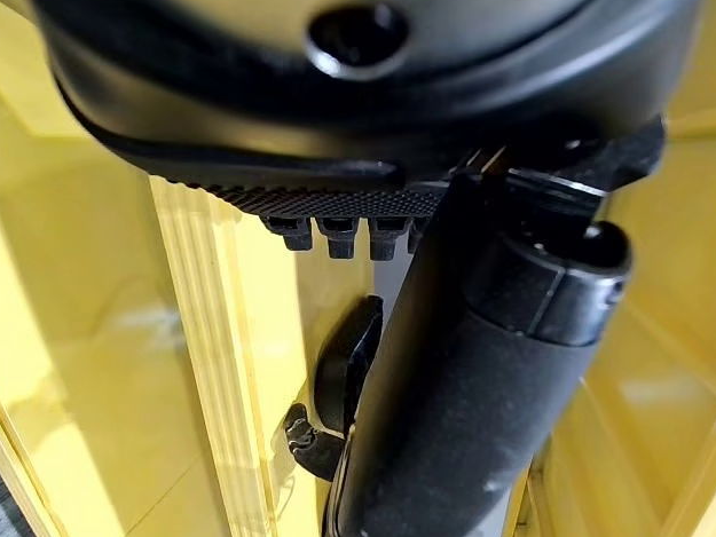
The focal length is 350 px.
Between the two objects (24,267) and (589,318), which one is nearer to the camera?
(589,318)

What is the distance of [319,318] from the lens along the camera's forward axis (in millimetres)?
387

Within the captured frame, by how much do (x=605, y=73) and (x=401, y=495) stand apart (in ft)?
0.280

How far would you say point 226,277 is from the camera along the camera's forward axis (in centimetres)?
23.3

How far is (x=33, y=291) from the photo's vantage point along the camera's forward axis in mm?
455

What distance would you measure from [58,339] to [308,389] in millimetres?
368

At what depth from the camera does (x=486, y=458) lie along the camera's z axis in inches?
2.59

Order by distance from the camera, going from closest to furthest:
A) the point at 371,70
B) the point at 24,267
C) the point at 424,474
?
the point at 371,70 → the point at 424,474 → the point at 24,267

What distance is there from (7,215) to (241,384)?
1.289 ft

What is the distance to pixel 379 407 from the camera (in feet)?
0.251

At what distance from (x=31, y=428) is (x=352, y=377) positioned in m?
0.462

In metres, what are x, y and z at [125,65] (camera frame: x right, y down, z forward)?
(-0.031, -0.027, 0.049)

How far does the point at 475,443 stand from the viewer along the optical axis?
65 mm

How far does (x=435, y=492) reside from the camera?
0.238 feet

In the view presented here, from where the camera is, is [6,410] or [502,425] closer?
[502,425]

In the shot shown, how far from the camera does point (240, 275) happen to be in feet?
0.784

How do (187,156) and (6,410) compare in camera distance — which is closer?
(187,156)

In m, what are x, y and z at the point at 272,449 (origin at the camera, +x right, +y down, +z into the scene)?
(-0.077, 0.162, 0.310)

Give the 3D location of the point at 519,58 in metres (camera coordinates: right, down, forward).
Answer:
(0.020, -0.026, 0.043)

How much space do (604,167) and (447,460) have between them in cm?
6.0

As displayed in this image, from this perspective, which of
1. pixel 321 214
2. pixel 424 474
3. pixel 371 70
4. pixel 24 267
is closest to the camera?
pixel 371 70

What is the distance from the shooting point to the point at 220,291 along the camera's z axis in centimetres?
23.2
